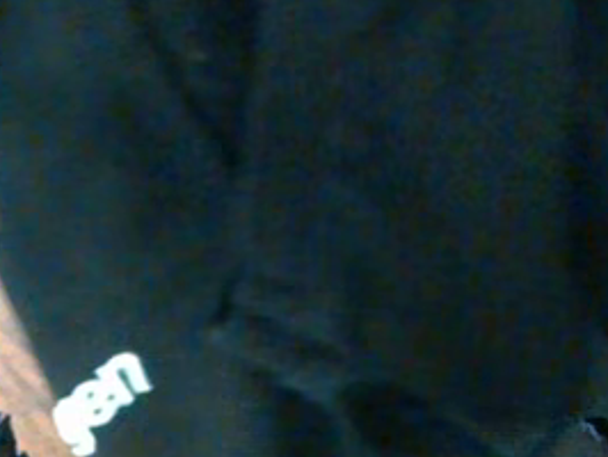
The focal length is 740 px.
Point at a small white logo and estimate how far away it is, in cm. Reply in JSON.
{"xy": [104, 394], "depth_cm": 15.2}
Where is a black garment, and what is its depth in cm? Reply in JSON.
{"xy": [481, 85], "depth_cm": 15.5}
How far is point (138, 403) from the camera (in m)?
0.150
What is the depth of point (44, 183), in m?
0.158
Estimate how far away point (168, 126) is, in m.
0.158
